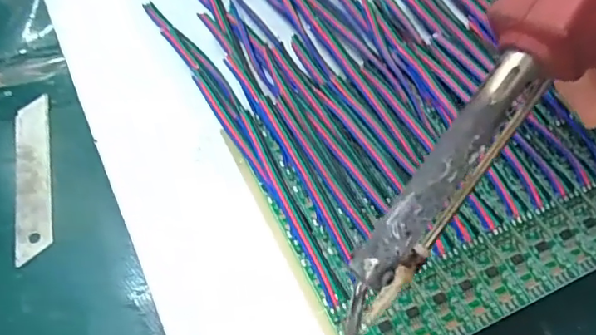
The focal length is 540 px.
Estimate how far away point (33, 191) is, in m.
0.278
